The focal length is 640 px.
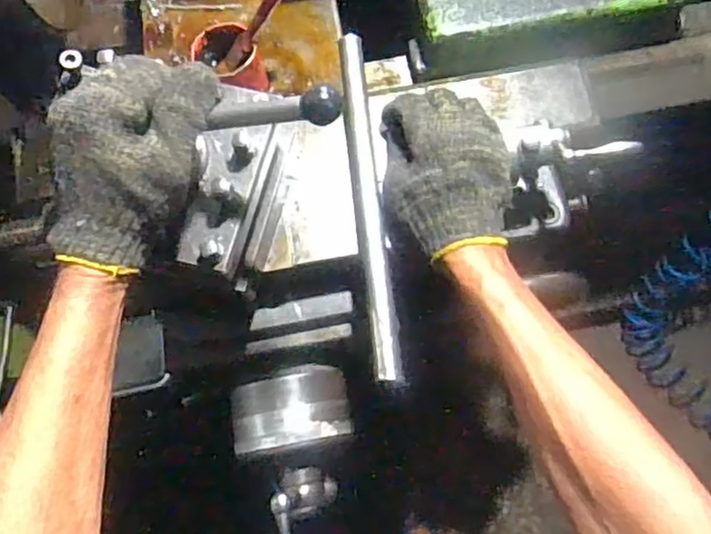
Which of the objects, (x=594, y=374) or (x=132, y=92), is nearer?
(x=132, y=92)

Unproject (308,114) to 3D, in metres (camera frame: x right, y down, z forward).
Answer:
(-0.027, -0.090, 0.363)

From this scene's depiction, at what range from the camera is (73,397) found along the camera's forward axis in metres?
0.362

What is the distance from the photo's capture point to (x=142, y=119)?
1.190 ft

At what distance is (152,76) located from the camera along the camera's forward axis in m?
0.368

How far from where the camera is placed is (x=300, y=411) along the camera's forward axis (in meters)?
0.588

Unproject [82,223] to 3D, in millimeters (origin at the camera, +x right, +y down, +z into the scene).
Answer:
(-157, -27, 372)

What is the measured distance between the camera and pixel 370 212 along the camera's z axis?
520 millimetres

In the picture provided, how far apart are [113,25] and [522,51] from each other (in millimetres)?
595

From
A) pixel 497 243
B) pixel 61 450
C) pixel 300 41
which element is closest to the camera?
pixel 61 450

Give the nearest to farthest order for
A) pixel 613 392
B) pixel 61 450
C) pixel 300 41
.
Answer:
1. pixel 61 450
2. pixel 613 392
3. pixel 300 41

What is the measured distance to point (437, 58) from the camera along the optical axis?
691 millimetres

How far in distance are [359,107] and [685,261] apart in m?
0.883

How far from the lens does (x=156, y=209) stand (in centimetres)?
37.5

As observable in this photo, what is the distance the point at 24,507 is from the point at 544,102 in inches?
22.70

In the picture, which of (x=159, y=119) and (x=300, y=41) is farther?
(x=300, y=41)

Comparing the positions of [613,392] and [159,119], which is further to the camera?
[613,392]

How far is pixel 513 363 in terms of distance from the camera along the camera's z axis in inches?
16.86

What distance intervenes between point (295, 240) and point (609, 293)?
1.027 meters

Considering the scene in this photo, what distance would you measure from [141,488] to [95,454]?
3.595 feet

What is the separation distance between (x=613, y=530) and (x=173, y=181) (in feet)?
1.014

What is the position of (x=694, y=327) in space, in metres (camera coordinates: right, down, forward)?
(0.720, 0.119, 1.374)

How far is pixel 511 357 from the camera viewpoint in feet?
1.408
